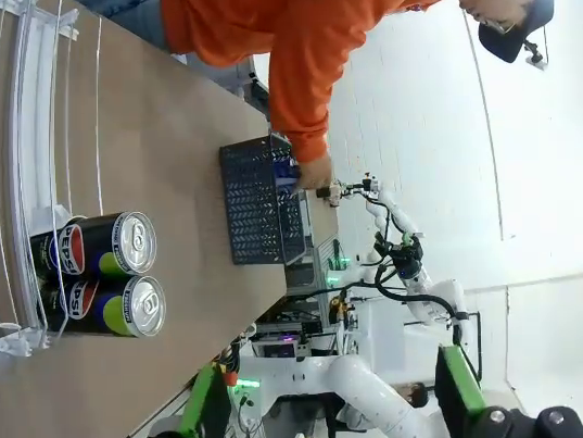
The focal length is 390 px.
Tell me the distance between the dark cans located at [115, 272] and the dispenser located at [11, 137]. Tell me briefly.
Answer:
Close to 0.7 feet.
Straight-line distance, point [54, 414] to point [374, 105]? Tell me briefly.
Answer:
Close to 14.1 feet.
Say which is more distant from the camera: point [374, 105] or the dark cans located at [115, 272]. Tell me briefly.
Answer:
Point [374, 105], I'd say.
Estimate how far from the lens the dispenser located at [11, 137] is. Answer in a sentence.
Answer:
That's 1.1 feet.
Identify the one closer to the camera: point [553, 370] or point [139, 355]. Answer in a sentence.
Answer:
Point [139, 355] is closer.
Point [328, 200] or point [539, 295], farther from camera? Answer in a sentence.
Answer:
That's point [539, 295].
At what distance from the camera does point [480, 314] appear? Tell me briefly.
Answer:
About 13.0 feet from the camera.
